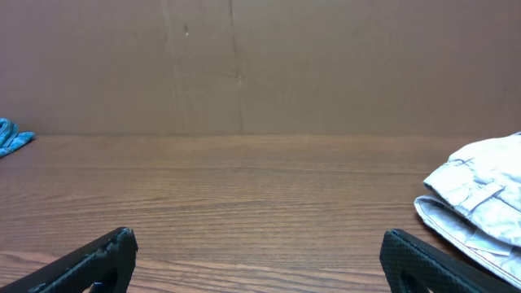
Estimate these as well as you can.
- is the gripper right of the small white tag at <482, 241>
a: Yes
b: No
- b
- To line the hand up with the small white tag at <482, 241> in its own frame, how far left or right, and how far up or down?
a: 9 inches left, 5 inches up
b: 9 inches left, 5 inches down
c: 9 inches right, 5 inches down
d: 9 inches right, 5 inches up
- c
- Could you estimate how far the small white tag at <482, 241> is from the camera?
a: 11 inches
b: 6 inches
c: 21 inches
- a
